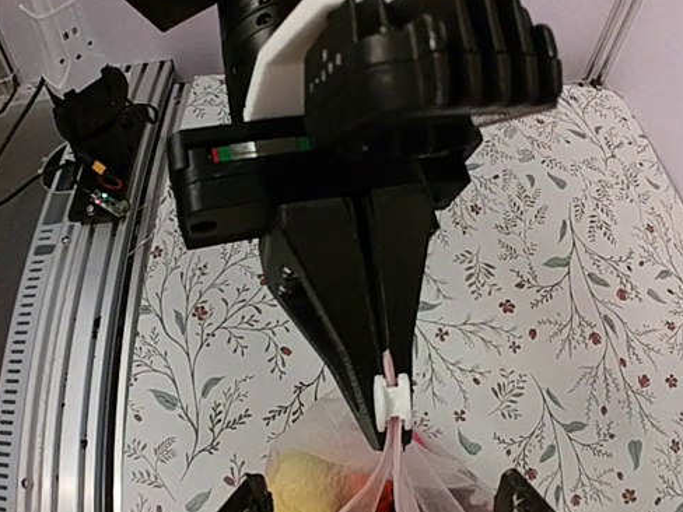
1. Can you tell how far the spot at pixel (507, 227) is from the camera? Roughly is fine. Write numbers in words.
five hundred twenty-eight millimetres
2. Can you tell how far the spot at pixel (49, 432) is from the camera? Roughly is fine. Write numbers in words.
three hundred eighty-three millimetres
3. Can you tell how far the spot at pixel (84, 238) is from the camera? Roughly is fine. Write numbers in words.
five hundred three millimetres
4. Can you tell how far the spot at pixel (679, 169) is from the camera? Roughly is fine. Write numbers in words.
five hundred sixty-nine millimetres
5. Can you tell how far the spot at pixel (501, 31) is from the camera? Roughly is fine. Write numbers in words.
sixty-two millimetres
6. Can you tell how far the spot at pixel (605, 245) is from the camera? Roughly is fine. Write numbers in words.
five hundred nineteen millimetres
